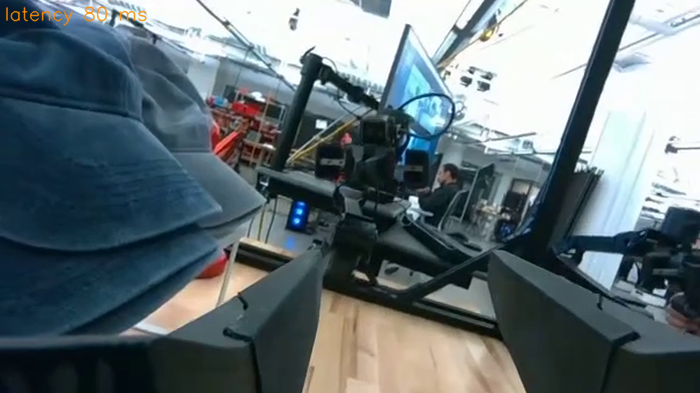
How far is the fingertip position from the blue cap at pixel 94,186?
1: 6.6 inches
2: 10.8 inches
1: 6.6 inches

